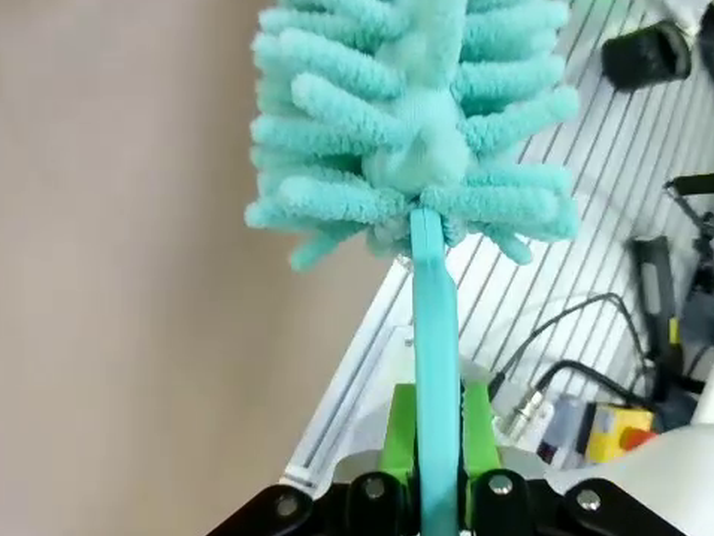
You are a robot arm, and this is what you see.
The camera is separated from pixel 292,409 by 15 inches.
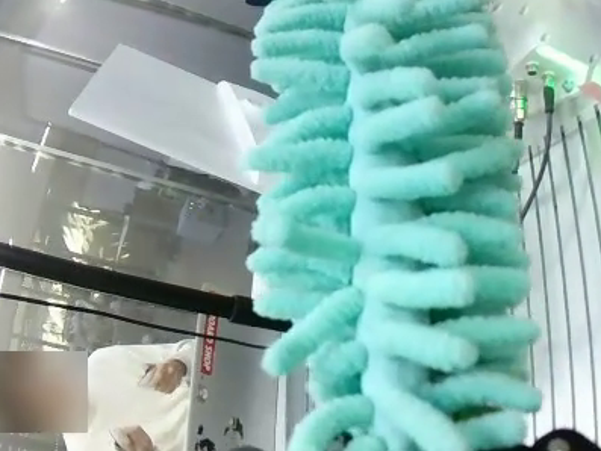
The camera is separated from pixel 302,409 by 35 inches.
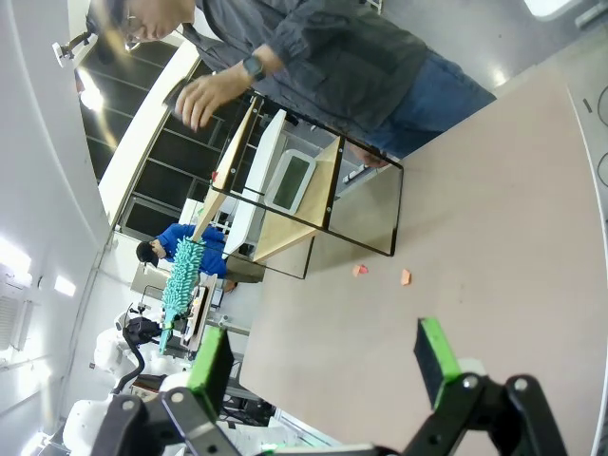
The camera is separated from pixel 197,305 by 88 inches.
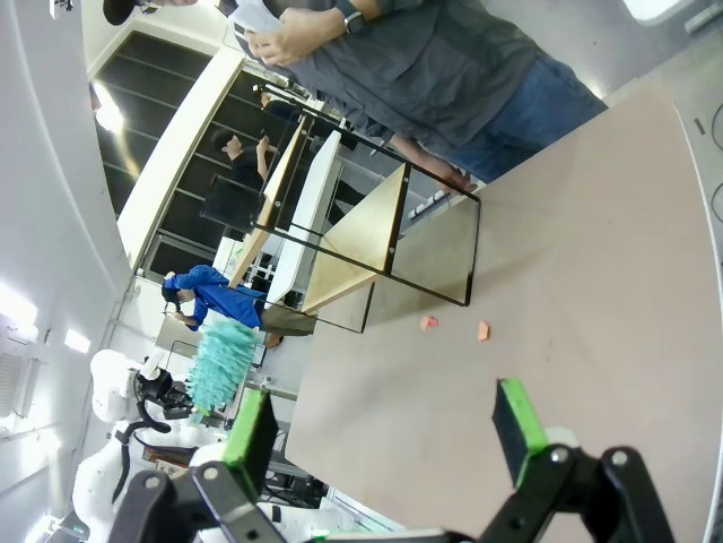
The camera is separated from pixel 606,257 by 16 inches.
